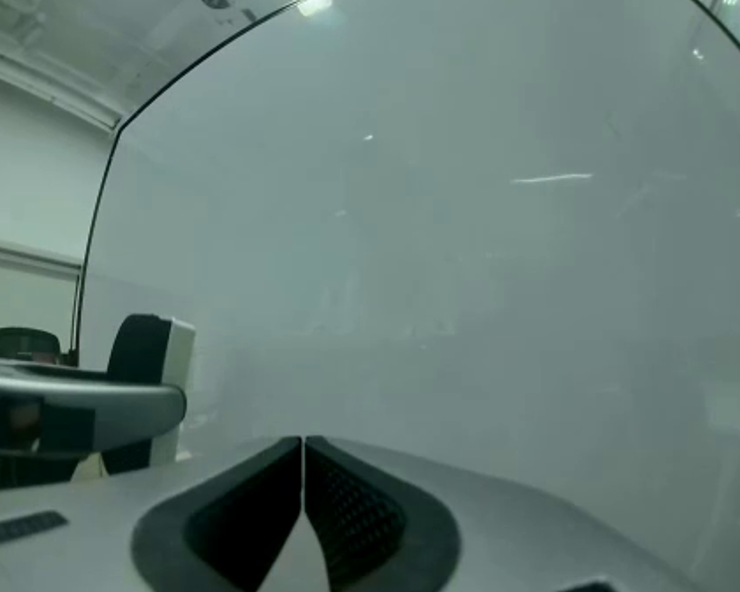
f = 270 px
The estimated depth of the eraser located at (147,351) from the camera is 11.5 cm.
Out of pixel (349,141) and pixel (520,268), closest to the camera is pixel (520,268).
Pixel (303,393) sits 19.1 cm from the camera.
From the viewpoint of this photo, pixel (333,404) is 18.4 cm away.
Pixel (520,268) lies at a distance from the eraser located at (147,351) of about 23.7 cm.
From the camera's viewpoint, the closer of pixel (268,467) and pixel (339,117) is pixel (268,467).
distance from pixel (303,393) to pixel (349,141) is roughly 21.8 cm
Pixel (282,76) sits 26.7 cm from the camera.
